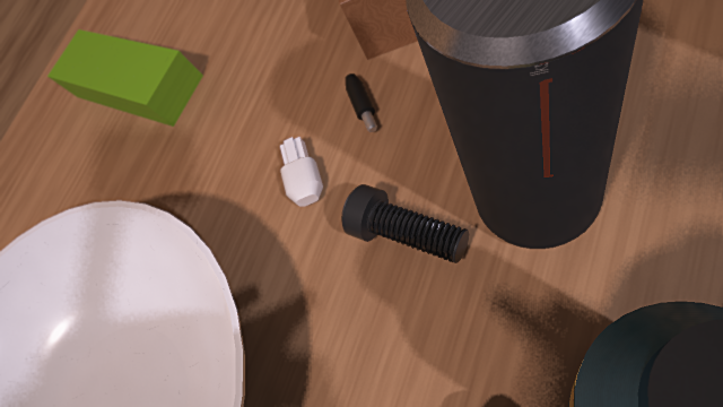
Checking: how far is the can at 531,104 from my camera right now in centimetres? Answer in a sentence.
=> The photo places the can at 531,104 at a depth of 12.2 cm.
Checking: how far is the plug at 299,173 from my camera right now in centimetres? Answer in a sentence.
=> The photo places the plug at 299,173 at a depth of 26.1 cm.
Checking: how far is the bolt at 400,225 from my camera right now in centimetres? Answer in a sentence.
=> The photo places the bolt at 400,225 at a depth of 22.6 cm.
